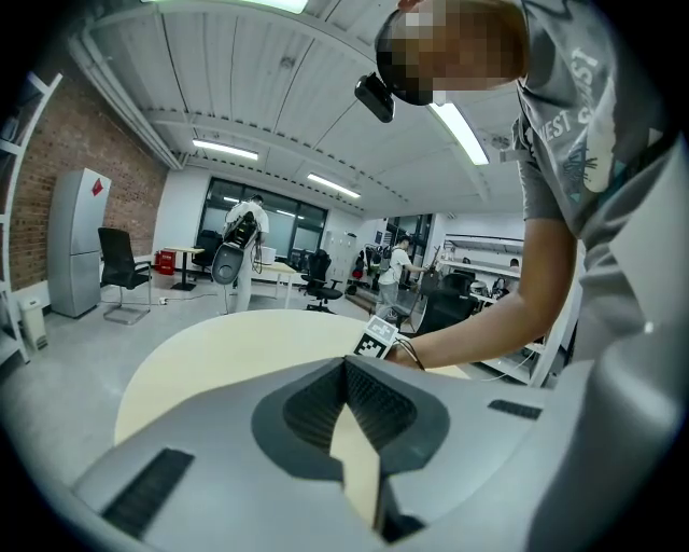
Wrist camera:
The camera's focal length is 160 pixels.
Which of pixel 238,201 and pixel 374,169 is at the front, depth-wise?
pixel 374,169
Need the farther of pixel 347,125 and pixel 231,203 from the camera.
pixel 231,203
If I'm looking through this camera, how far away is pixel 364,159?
253 cm
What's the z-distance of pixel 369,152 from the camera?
232 cm
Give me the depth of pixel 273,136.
217 cm
